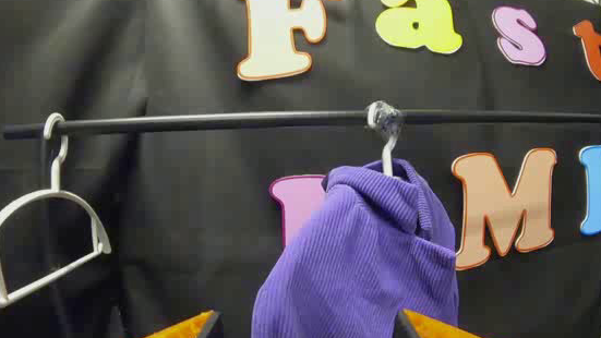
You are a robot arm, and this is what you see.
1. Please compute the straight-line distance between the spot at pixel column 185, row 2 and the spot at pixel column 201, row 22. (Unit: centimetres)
It's about 9.2 cm.
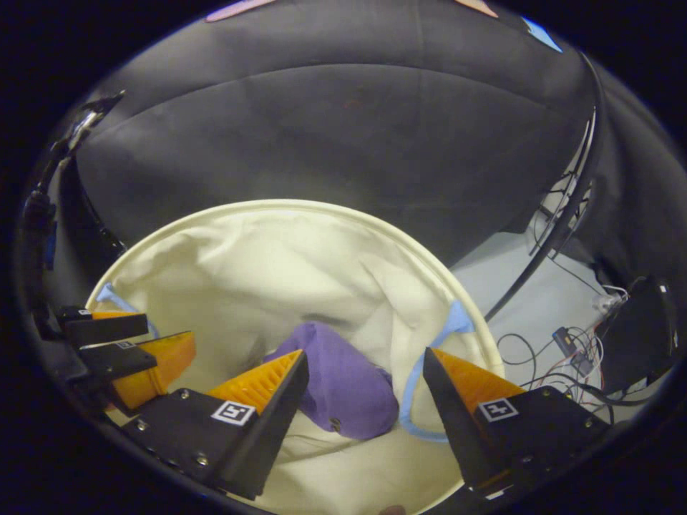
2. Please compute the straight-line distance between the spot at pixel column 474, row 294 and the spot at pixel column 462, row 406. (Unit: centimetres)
It's about 72.6 cm.
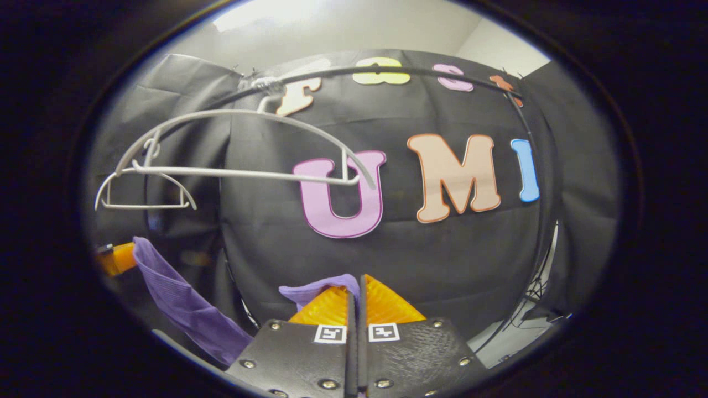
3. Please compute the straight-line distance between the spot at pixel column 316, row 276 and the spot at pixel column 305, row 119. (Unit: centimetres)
It's about 62.6 cm.
